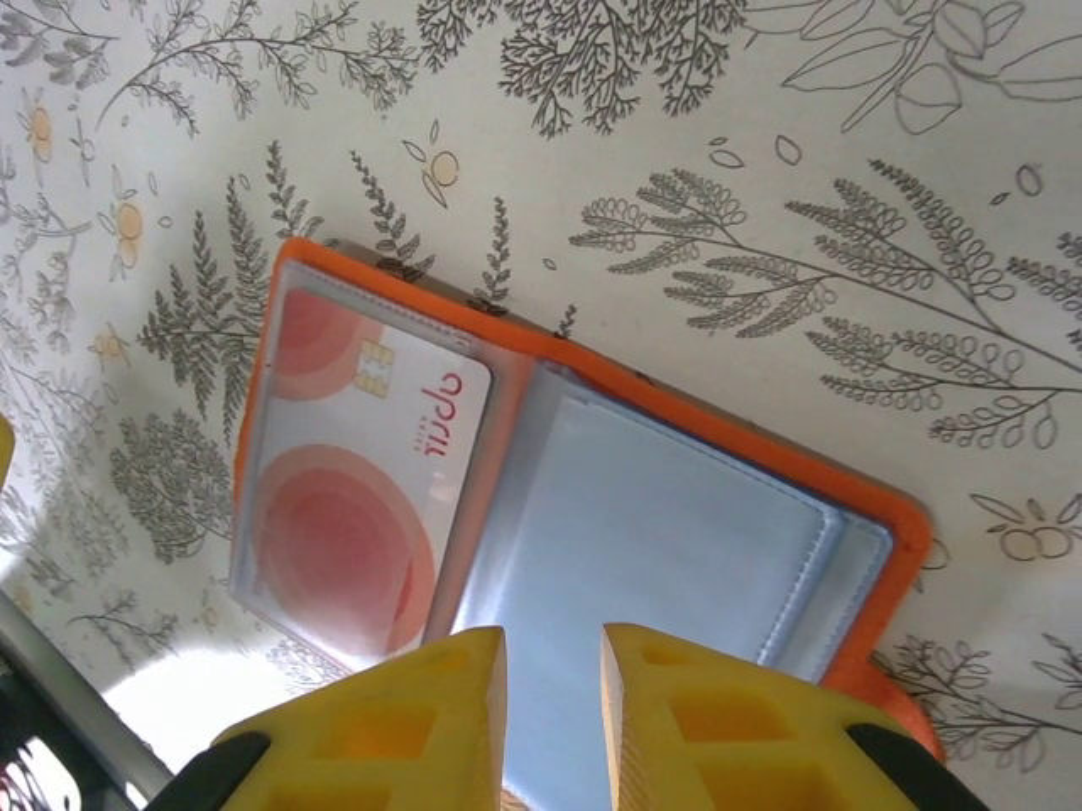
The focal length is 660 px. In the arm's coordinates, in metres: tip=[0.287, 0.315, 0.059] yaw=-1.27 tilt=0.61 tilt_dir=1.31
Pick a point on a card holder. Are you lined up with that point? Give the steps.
Card holder: at (617, 502)
Going straight down, the gripper lands at: (652, 568)
Error right in the image ≈ -0.007 m
Error up in the image ≈ 0.012 m
Image right, in the arm's axes = (cos(yaw), sin(yaw)) = (cos(-1.27), sin(-1.27)) = (0.296, -0.955)
Image up, in the arm's axes = (-sin(yaw), cos(yaw)) = (0.955, 0.296)
Move = error right × image right + error up × image up = -0.007 × (0.296, -0.955) + 0.012 × (0.955, 0.296) = (0.009, 0.010) m
Target = tip + move = (0.287, 0.315) + (0.009, 0.010) = (0.296, 0.325) m
Length of the move = √(0.009² + 0.010²) = 0.013 m
Lined up (within 0.02 m)? 0.013 < 0.02, so yes
